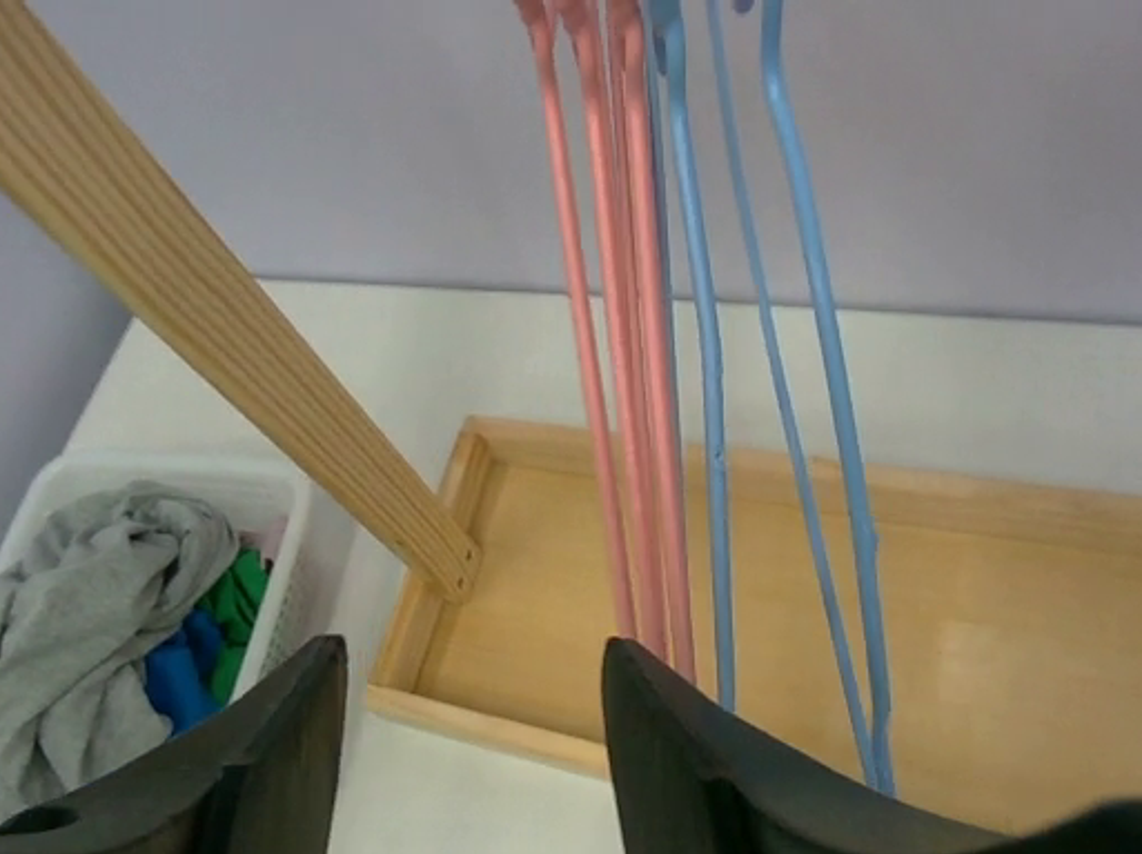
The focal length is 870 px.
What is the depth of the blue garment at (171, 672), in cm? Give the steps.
True size ≈ 4.6 cm
Opposite edges: (145, 672), (212, 672)
Size in pixels = 212 - 145 = 67 px
Depth = focal length × true size / size in pixels = 870 × 4.6 / 67 = 59.7 cm
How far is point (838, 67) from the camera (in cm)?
49.8
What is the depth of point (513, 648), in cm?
63.6
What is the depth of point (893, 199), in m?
0.572
